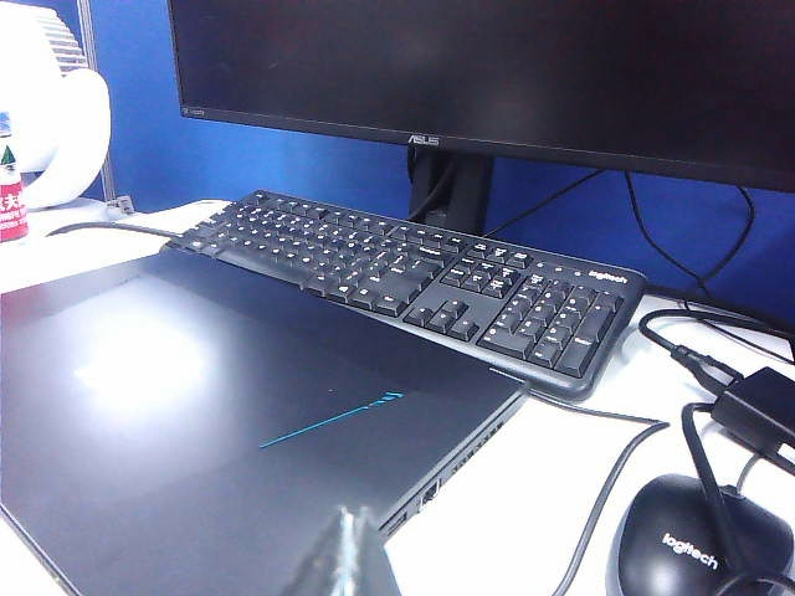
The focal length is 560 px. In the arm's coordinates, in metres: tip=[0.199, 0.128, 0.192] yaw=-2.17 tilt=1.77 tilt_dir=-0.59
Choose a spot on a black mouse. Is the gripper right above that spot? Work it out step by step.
Black mouse: at (666, 545)
Going straight down, the gripper lands: below the picture
Gap right in the picture ≈ 0.114 m
Gap up in the picture ≈ 0.099 m
Picture right, in the arm's axes = (cos(yaw), sin(yaw)) = (cos(-2.17), sin(-2.17)) = (-0.564, -0.826)
Picture up, in the arm's axes = (-sin(yaw), cos(yaw)) = (0.826, -0.564)
Move = gap right × picture right + gap up × picture up = 0.114 × (-0.564, -0.826) + 0.099 × (0.826, -0.564) = (0.017, -0.150) m
New position = tip + move = (0.199, 0.128) + (0.017, -0.150) = (0.216, -0.022) m
Distance to move = √(0.017² + (-0.150)²) = 0.151 m
Lined up (within 0.02 m)? 0.151 ≥ 0.02, so no
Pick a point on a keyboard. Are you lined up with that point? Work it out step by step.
Keyboard: at (542, 316)
Going straight down, the gripper lands: below the picture
Gap right in the picture ≈ 0.110 m
Gap up in the picture ≈ 0.316 m
Picture right, in the arm's axes = (cos(yaw), sin(yaw)) = (cos(-2.17), sin(-2.17)) = (-0.564, -0.826)
Picture up, in the arm's axes = (-sin(yaw), cos(yaw)) = (0.826, -0.564)
Move = gap right × picture right + gap up × picture up = 0.110 × (-0.564, -0.826) + 0.316 × (0.826, -0.564) = (0.199, -0.269) m
New position = tip + move = (0.199, 0.128) + (0.199, -0.269) = (0.398, -0.141) m
Distance to move = √(0.199² + (-0.269)²) = 0.335 m
Lined up (within 0.02 m)? 0.335 ≥ 0.02, so no
